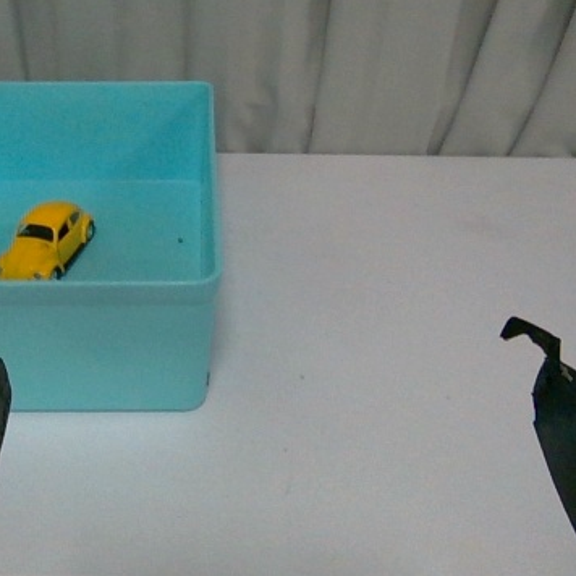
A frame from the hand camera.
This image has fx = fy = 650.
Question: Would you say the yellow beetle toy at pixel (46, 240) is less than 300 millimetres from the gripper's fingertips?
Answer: no

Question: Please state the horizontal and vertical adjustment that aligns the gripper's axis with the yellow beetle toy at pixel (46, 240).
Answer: left by 127 millimetres; down by 189 millimetres

